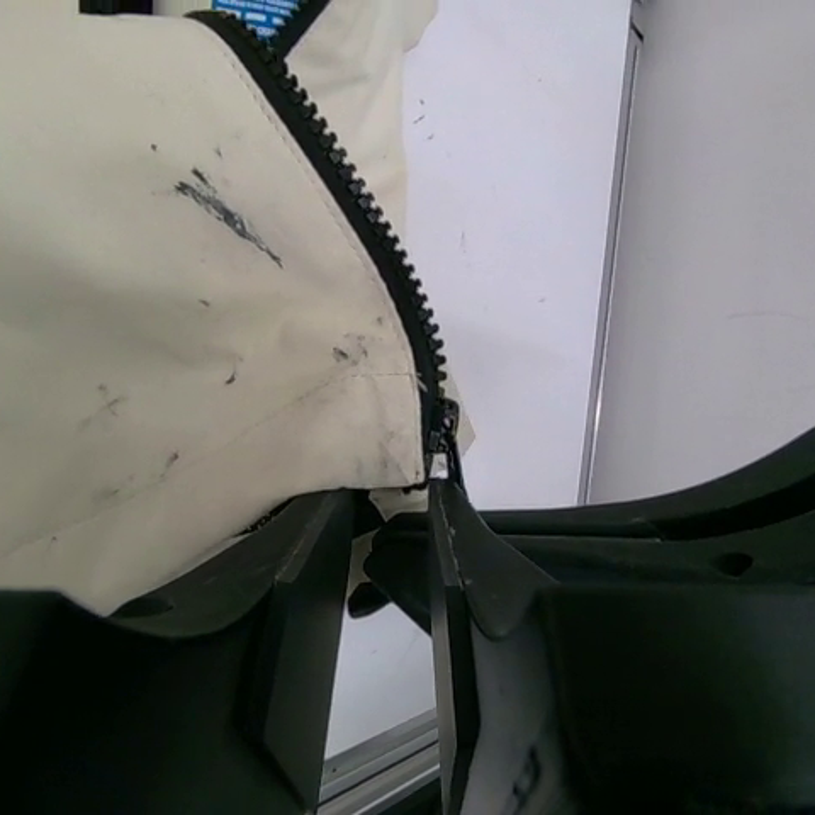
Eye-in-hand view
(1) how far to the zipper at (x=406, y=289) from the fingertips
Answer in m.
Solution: 0.043 m.
